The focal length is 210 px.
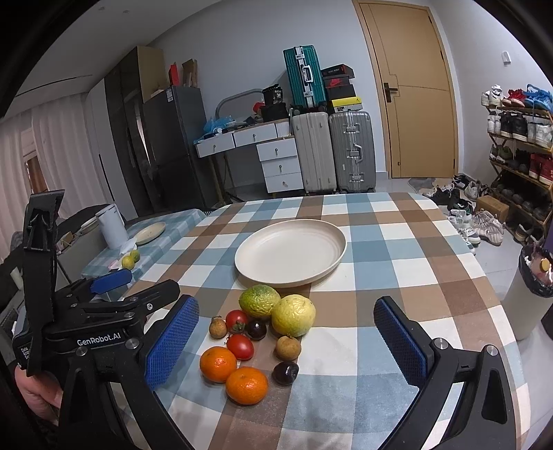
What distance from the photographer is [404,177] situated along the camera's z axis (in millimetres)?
2061

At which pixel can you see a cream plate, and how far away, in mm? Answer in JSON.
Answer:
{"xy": [290, 252], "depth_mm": 392}

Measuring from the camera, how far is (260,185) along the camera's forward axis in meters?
2.387

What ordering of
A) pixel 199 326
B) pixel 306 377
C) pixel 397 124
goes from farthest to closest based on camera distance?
1. pixel 397 124
2. pixel 199 326
3. pixel 306 377

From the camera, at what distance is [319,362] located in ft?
0.660

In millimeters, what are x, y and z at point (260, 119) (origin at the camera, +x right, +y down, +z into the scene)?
(-255, -1167, 1818)

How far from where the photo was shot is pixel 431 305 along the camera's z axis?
22.3 cm

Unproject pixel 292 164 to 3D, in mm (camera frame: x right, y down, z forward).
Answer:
(58, -656, 1786)

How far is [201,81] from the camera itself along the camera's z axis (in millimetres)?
1841

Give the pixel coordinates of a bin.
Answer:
(529,294)

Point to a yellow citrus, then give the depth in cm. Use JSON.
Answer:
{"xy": [293, 314], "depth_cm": 21.9}

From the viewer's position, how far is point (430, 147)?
1791mm

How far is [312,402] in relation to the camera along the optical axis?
0.527ft

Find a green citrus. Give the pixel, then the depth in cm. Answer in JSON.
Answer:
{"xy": [259, 301], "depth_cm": 24.7}

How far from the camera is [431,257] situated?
30.0 cm

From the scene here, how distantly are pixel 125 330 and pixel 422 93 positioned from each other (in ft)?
8.617

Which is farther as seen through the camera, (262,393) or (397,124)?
(397,124)

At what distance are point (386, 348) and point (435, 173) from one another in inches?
99.68

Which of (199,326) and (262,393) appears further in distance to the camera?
(199,326)

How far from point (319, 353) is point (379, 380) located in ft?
0.245

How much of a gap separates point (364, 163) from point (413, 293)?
161.4 cm
